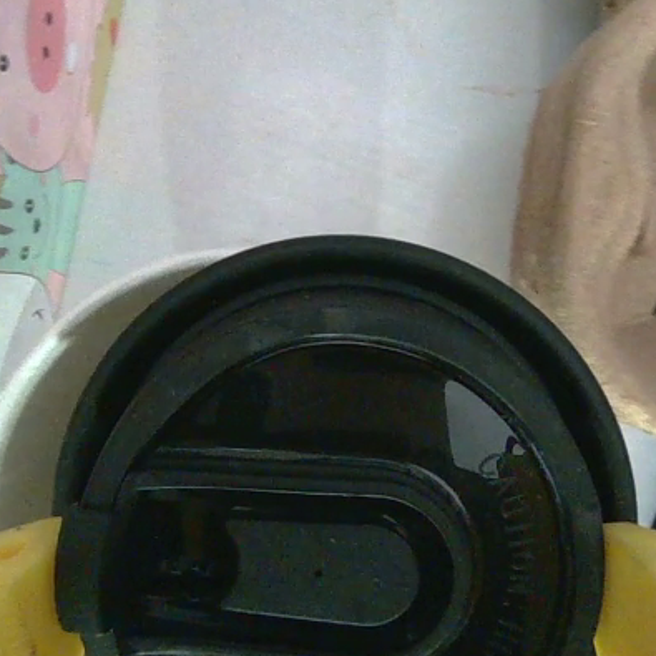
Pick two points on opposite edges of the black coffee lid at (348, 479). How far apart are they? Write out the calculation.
True size ≈ 8.1 cm
Opposite edges: (57, 479), (630, 479)
Apparent size = 630 − 57 = 573 px
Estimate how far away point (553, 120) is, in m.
0.15
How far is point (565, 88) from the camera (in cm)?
14.6
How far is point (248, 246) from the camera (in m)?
0.21
